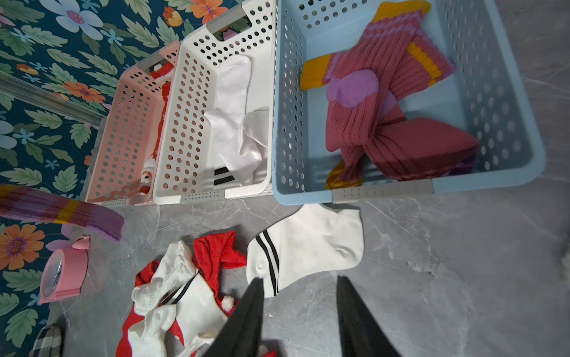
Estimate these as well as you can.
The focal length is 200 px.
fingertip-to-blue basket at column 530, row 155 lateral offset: 16.1 cm to the right
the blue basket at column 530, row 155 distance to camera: 13.6 cm
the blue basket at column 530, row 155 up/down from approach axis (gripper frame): 3.7 cm up
